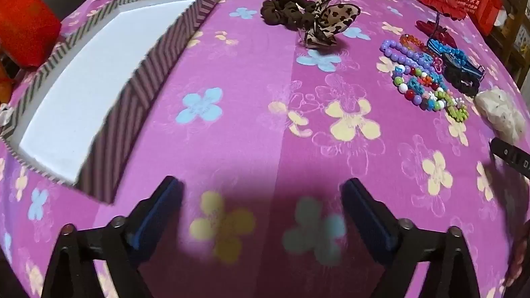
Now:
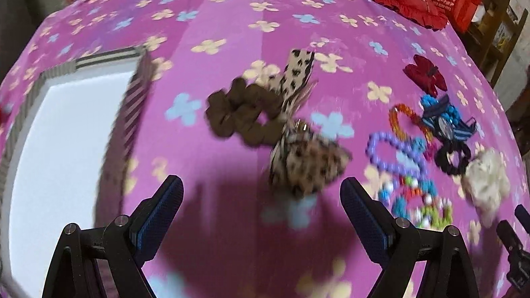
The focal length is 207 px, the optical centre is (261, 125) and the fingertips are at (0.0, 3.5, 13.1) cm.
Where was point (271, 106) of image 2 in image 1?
[307, 5]
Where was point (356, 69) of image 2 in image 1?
[373, 15]
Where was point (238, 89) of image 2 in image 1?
out of view
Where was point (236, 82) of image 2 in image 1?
out of view
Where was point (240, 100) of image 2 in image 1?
out of view
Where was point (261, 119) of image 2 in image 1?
[301, 10]
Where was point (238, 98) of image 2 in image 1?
out of view
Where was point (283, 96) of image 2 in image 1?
[316, 4]
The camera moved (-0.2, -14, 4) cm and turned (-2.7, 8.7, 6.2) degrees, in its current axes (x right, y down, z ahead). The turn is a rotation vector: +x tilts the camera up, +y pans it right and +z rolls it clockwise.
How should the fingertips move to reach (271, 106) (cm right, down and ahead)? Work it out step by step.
Match in image 1: (307, 5)
Lens distortion: too large to triangulate
Estimated depth ≈ 16.8 cm
Right of the camera = (x - centre x) · depth / focal length = (271 - 261) · 16.8 / 207 = 0.8 cm
Down from the camera = (y - centre y) · depth / focal length = (106 - 125) · 16.8 / 207 = -1.5 cm
From the fingertips = (right, down, depth) - fingertips = (0.8, -1.5, 16.8) - (0.0, 3.5, 13.1) = (0.8, -5.0, 3.7) cm
Between the fingers? no
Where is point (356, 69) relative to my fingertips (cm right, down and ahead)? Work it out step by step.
Match in image 1: (373, 15)
Lens distortion: too large to triangulate
Estimated depth ≈ 24.6 cm
Right of the camera ≈ 12.6 cm
Down from the camera ≈ -7.4 cm
From the fingertips = (right, down, depth) - fingertips = (12.6, -7.4, 24.6) - (0.0, 3.5, 13.1) = (12.6, -10.9, 11.5) cm
Between the fingers? no
